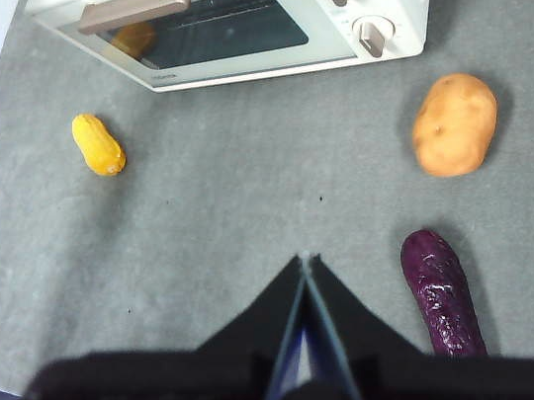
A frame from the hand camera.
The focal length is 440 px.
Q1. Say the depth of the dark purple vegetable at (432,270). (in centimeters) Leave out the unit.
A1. 34.5

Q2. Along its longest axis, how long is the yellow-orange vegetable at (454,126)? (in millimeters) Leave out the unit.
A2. 89

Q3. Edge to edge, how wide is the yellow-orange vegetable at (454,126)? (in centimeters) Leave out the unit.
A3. 6.3

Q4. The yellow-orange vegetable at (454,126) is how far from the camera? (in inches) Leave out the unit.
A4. 14.1

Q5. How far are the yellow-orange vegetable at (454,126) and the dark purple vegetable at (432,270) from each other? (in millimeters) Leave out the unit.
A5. 115

